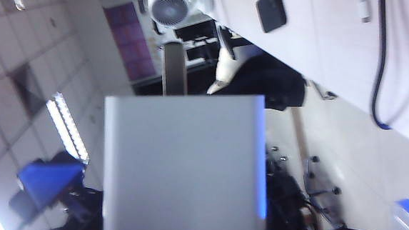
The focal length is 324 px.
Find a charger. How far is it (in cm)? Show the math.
Pixel: (186, 168)
Opposite edges: (104, 173), (264, 173)
Apparent size = 264 - 104 = 160 px
Actual size ~ 4.2 cm
Distance = focal length * actual size / apparent size = 324 * 4.2 / 160 = 8.5 cm
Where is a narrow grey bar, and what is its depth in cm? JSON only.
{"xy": [174, 69], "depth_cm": 11.2}
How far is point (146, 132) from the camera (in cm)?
8.4
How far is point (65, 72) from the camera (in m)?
5.17
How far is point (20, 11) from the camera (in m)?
4.33
